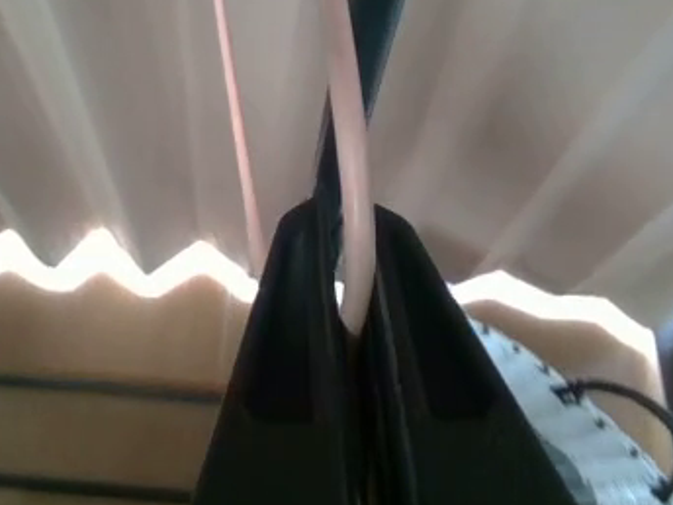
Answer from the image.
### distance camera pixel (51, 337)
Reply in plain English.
101.9 centimeters from the camera.

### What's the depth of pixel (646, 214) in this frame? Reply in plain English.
I'd say 92.5 centimeters.

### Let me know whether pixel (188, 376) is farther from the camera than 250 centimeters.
No

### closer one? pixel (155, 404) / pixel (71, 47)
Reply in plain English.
I'd say pixel (71, 47).

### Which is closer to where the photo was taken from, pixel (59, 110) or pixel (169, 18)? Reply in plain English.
Going with pixel (169, 18).

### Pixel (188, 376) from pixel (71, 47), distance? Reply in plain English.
The distance is about 56.6 centimeters.

